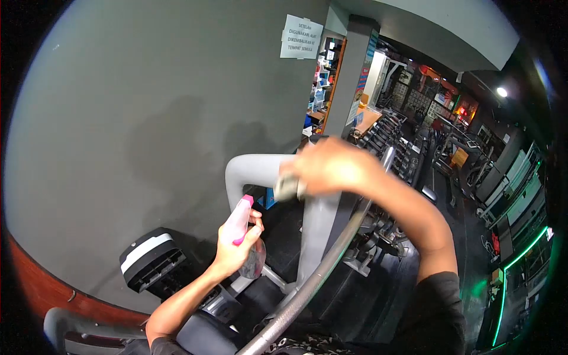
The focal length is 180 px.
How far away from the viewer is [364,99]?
2101mm

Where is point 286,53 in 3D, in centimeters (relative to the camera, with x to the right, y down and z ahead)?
(1.8, -57.7, 63.5)

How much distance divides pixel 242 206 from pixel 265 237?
144.8cm

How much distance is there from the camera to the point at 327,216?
448mm

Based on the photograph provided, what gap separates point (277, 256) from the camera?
1.541m

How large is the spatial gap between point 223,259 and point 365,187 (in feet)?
0.800

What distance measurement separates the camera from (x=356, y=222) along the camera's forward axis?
0.399m

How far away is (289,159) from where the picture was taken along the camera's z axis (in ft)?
0.894

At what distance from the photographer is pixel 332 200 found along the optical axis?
0.403m

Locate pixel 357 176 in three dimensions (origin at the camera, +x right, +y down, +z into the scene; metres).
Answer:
(0.089, -0.012, 0.201)

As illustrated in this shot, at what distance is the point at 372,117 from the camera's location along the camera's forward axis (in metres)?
1.997

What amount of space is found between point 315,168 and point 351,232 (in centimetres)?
22.2

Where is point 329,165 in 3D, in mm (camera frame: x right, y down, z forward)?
(58, -25, 216)

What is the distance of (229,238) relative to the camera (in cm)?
27.3

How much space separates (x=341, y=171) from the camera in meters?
0.209
